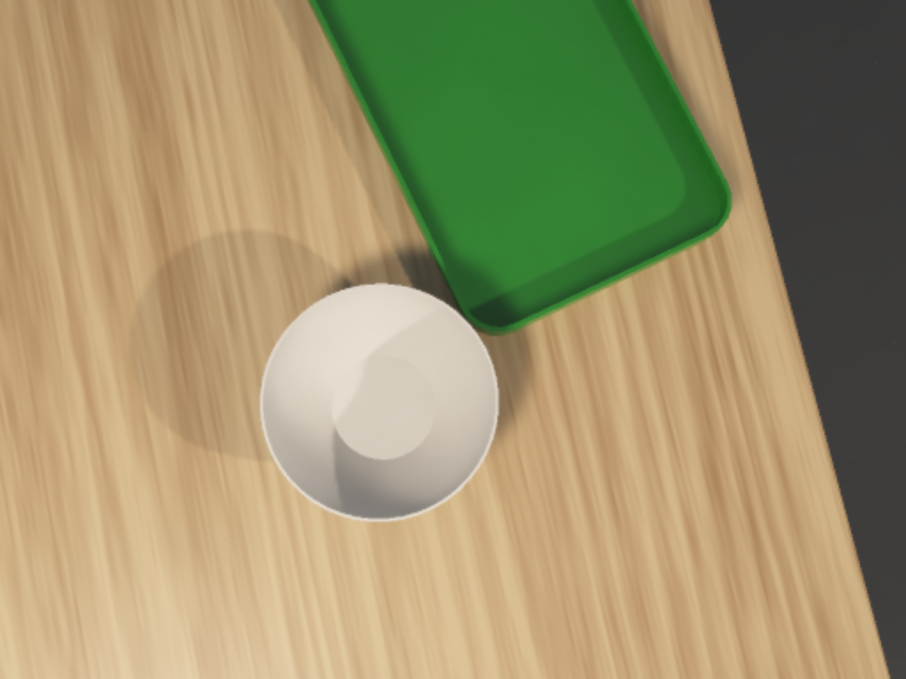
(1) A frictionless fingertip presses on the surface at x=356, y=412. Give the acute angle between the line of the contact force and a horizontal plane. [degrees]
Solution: 90
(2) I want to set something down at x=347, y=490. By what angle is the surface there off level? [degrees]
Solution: 55
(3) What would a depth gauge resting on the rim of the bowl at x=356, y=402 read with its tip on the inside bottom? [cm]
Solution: 4.3
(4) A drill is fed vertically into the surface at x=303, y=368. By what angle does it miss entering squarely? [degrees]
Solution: 53
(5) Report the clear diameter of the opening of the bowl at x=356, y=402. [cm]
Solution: 11.2
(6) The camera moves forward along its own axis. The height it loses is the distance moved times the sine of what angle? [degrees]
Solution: 82
